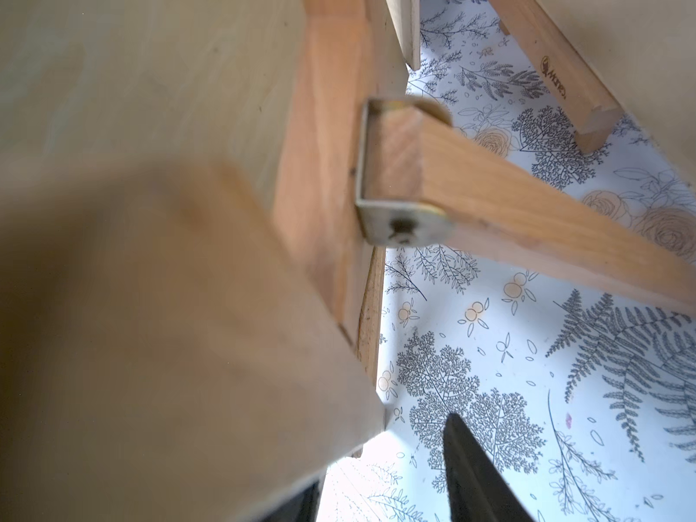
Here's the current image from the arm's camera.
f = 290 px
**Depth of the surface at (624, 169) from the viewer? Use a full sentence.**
The surface at (624, 169) has a depth from the camera of 0.192m.

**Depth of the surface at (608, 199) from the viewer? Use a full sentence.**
The surface at (608, 199) has a depth from the camera of 0.193m.

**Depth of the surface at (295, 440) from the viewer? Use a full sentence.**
The surface at (295, 440) has a depth from the camera of 0.062m.

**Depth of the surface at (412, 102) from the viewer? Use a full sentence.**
The surface at (412, 102) has a depth from the camera of 0.064m.

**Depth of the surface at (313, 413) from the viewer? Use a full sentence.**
The surface at (313, 413) has a depth from the camera of 0.066m.

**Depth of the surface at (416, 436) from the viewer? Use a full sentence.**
The surface at (416, 436) has a depth from the camera of 0.224m.

